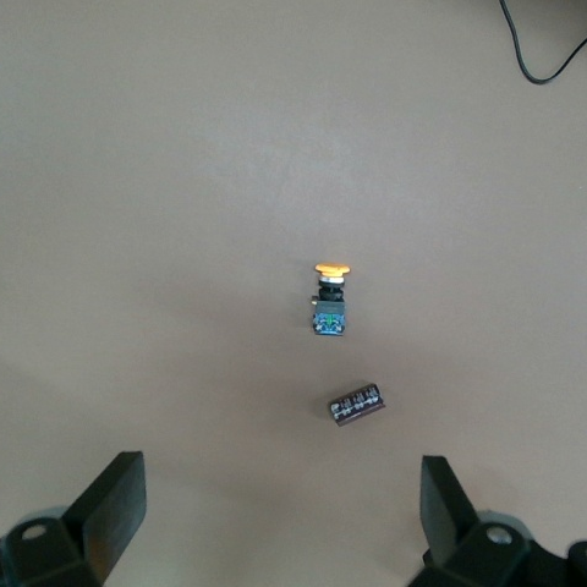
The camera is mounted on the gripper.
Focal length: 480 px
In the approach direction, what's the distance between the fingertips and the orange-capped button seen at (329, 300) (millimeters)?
That'd be 375 millimeters.
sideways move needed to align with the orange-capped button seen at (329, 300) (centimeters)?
Probably 2.7 centimeters right.
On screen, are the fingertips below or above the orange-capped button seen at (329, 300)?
In the frame, the fingertips are below the orange-capped button seen at (329, 300).
